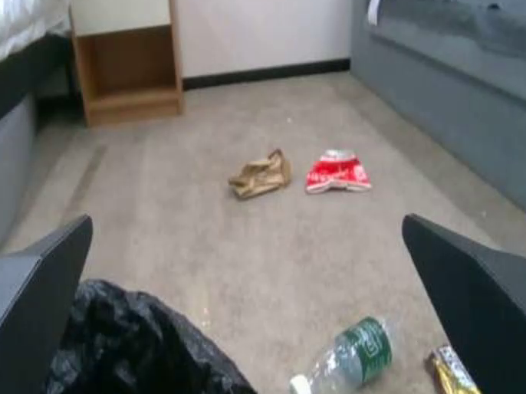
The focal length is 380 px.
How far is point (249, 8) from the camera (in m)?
1.736
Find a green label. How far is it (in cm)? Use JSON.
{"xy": [372, 349], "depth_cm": 52.2}
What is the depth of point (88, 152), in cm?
135.1
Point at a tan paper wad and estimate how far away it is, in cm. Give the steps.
Position in the image: (259, 175)
Edge pixels: (232, 191), (289, 163)
Apparent size = sqrt((289 - 232)^2 + (191 - 163)^2) = 64 px
True size: about 16.9 cm
Distance = focal length * true size / apparent size = 380 * 16.9 / 64 = 100.3 cm
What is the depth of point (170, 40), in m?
1.705
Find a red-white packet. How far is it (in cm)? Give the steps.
Position in the image: (339, 171)
Edge pixels: (308, 172), (364, 169)
Apparent size = sqrt((364 - 308)^2 + (172 - 169)^2) = 56 px
True size: about 14.8 cm
Distance = focal length * true size / apparent size = 380 * 14.8 / 56 = 100.4 cm
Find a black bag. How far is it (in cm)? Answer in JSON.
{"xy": [151, 392], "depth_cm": 27.1}
